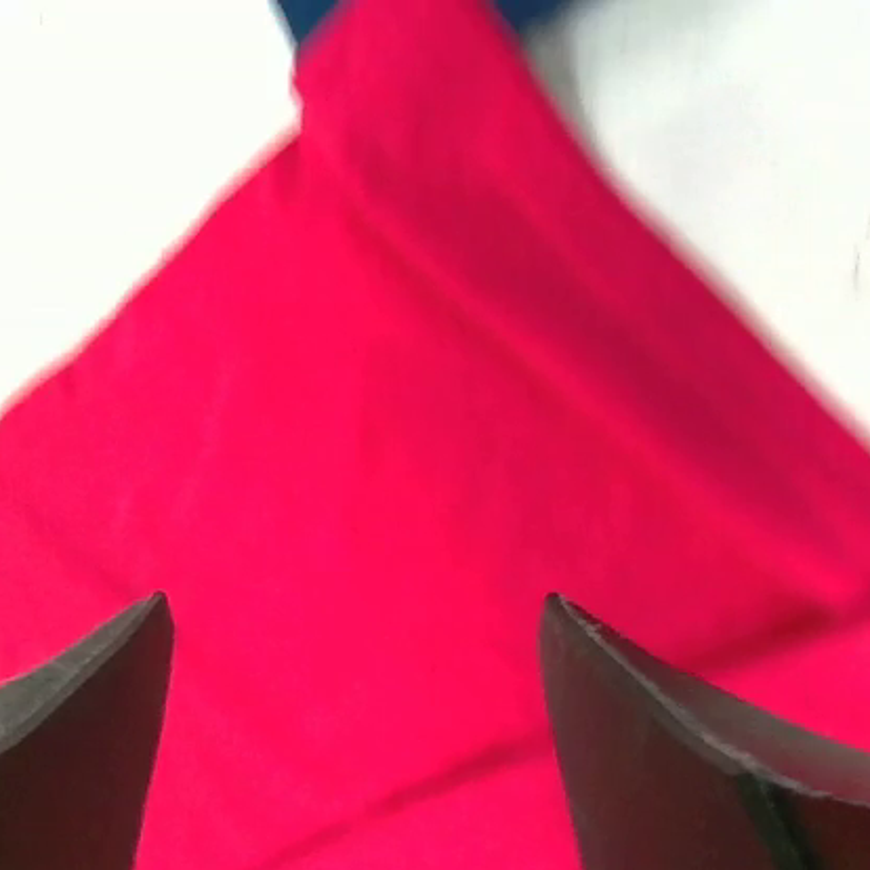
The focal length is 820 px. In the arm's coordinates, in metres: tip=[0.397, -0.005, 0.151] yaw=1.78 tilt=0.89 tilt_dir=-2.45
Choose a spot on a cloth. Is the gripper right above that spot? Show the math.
Cloth: at (421, 394)
Going straight down, the gripper lands at: (560, 532)
Error right in the picture: about -0.049 m
Error up in the picture: about 0.045 m
Picture right, in the arm's axes = (cos(yaw), sin(yaw)) = (cos(1.78), sin(1.78)) = (-0.208, 0.978)
Picture up, in the arm's axes = (-sin(yaw), cos(yaw)) = (-0.978, -0.208)
Move = error right * picture right + error up * picture up = -0.049 * (-0.208, 0.978) + 0.045 * (-0.978, -0.208) = (-0.034, -0.057) m
Goal = tip + move = (0.397, -0.005) + (-0.034, -0.057) = (0.363, -0.062) m
Distance to move = sqrt((-0.034)^2 + (-0.057)^2) = 0.066 m
Lined up (within 0.02 m)? 0.066 >= 0.02, so no
